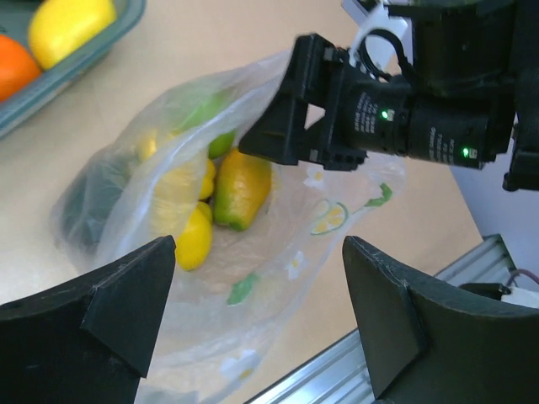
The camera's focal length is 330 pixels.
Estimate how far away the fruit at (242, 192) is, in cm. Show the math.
Physical size ≈ 6.0 cm
Edge pixels: (216, 181), (264, 201)
Apparent size = √((264 − 216)² + (201 − 181)²) = 52 px
Depth = focal length × physical size ÷ apparent size = 330 × 6.0 ÷ 52 = 38.1 cm
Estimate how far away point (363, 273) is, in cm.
12.2
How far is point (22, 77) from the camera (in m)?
0.303
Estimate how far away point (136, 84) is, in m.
0.413
